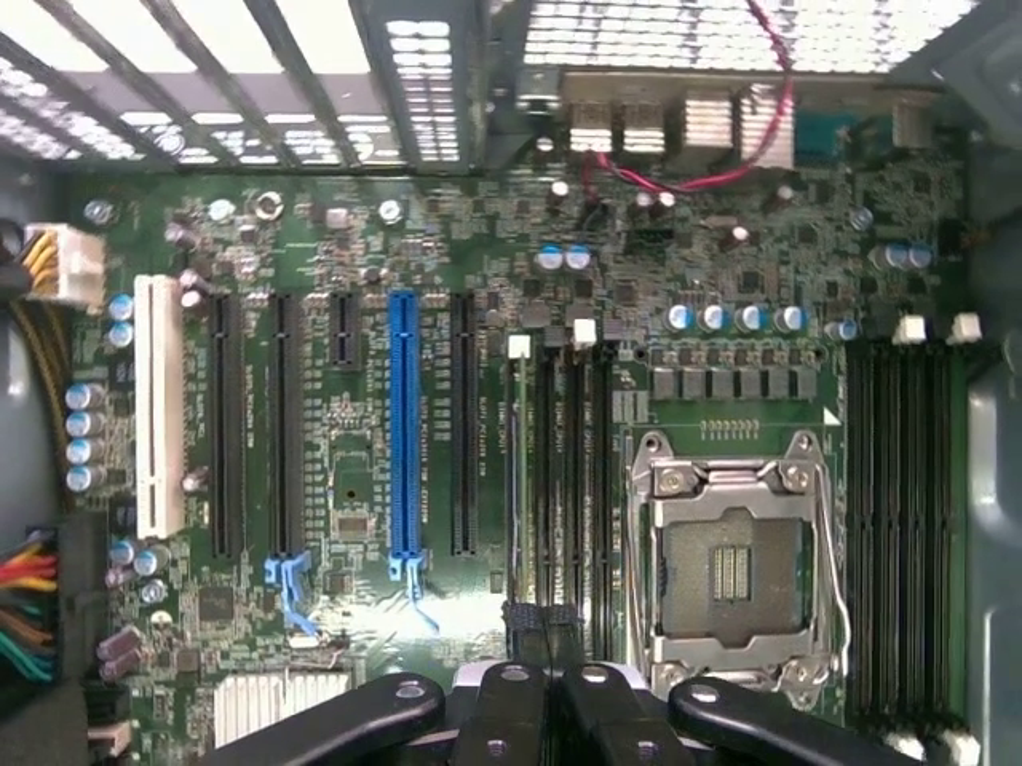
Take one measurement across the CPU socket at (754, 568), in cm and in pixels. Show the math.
Physical size ~ 7.4 cm
Edge pixels: (636, 568), (835, 568)
Apparent size = 835 - 636 = 199 px
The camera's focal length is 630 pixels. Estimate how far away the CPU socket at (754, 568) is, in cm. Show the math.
Distance from the camera = focal length * physical size / apparent size = 630 * 7.4 / 199 = 23.4 cm
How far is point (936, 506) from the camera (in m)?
0.229
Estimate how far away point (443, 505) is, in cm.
22.5
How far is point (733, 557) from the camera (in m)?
0.228
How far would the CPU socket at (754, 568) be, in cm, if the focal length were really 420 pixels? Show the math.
Distance from the camera = focal length * physical size / apparent size = 420 * 7.4 / 199 = 15.6 cm
